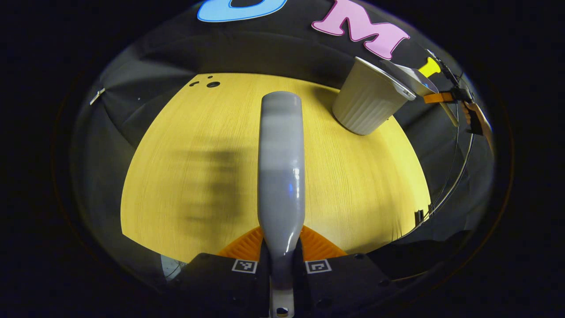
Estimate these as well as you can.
What's the distance from my viewpoint to the yellow desktop at (203, 145)? Tell me briefly.
Answer: In camera coordinates, the yellow desktop at (203, 145) has a depth of 0.291 m.
What's the distance from my viewpoint to the surface at (291, 197)? Tell me briefly.
Answer: In camera coordinates, the surface at (291, 197) has a depth of 0.104 m.
What's the distance from my viewpoint to the bin at (368, 99)? Tell me briefly.
Answer: In camera coordinates, the bin at (368, 99) has a depth of 0.286 m.
What's the distance from my viewpoint to the surface at (356, 130)? Tell me briefly.
Answer: In camera coordinates, the surface at (356, 130) has a depth of 0.395 m.
